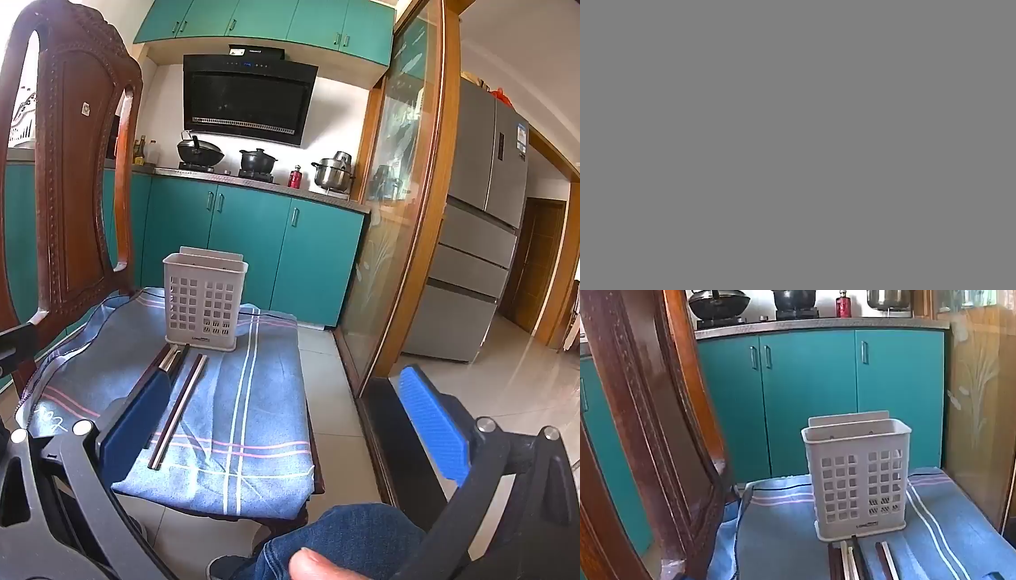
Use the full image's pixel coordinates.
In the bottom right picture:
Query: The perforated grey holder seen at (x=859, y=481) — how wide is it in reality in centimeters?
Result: Approx. 13.6 cm
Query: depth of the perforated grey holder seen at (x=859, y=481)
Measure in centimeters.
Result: Approx. 46.3 cm
